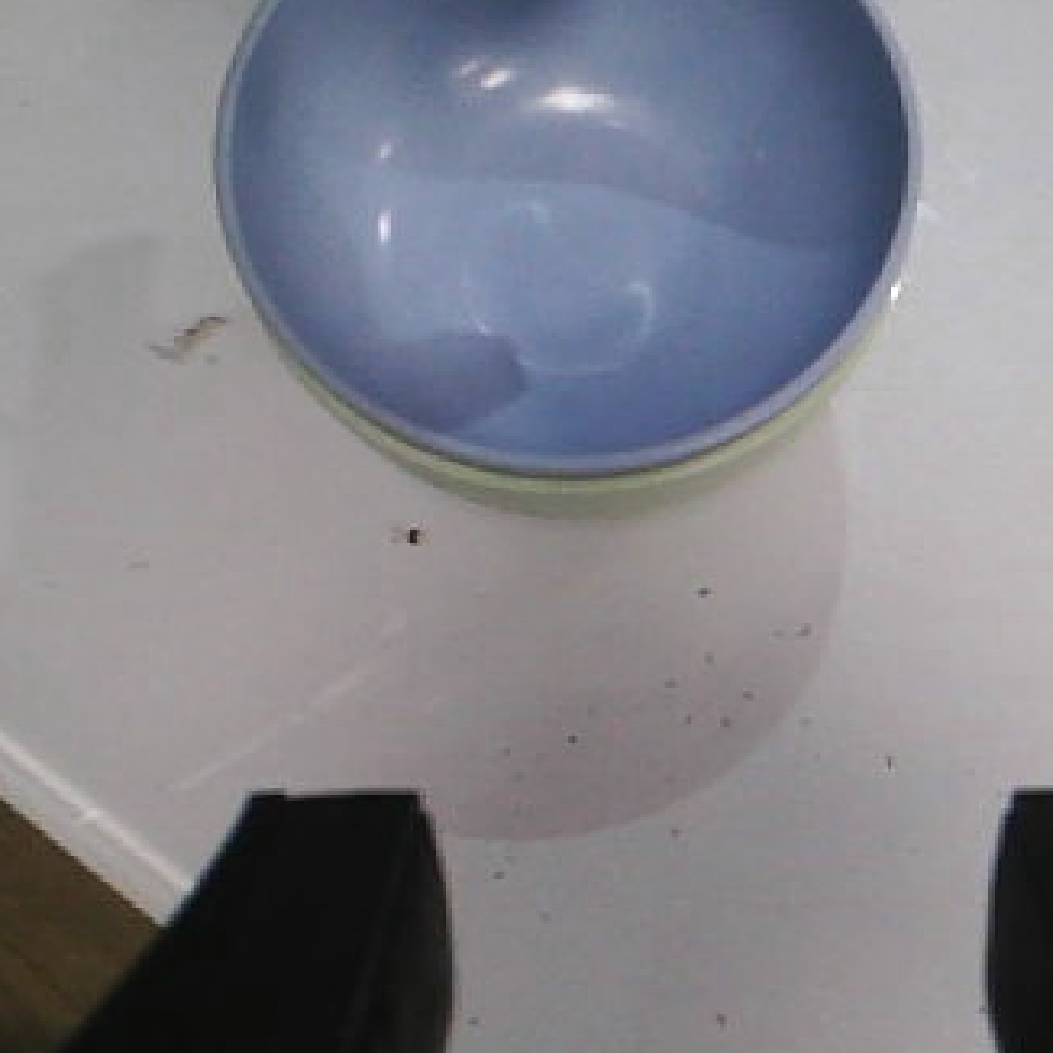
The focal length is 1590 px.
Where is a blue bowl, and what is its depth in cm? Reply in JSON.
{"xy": [566, 205], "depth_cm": 36.4}
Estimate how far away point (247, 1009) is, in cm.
8.9
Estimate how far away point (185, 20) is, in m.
0.41
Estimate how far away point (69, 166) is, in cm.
39.2
